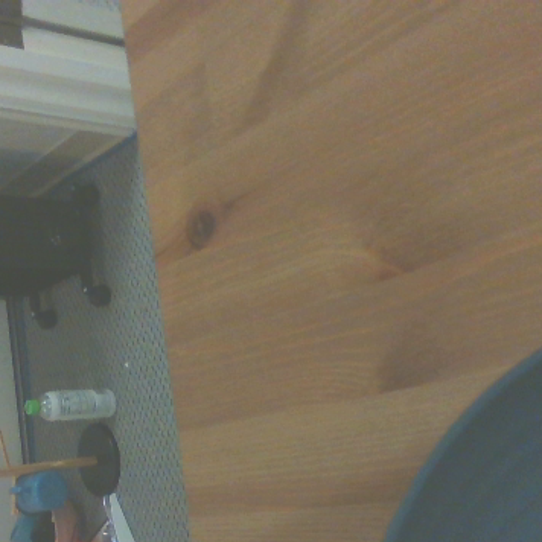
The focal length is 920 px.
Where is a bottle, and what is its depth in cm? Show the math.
Location: (58, 404)
Endpoints: (24, 407), (114, 403)
Span in the image = √((114 − 24)² + (407 − 403)²) = 90 px
Physical span ≈ 15.7 cm
Depth = focal length × physical span ÷ span in the image = 920 × 15.7 ÷ 90 = 160.5 cm
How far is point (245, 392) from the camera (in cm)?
44.0
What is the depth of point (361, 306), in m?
0.381
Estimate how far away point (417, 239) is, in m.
0.358
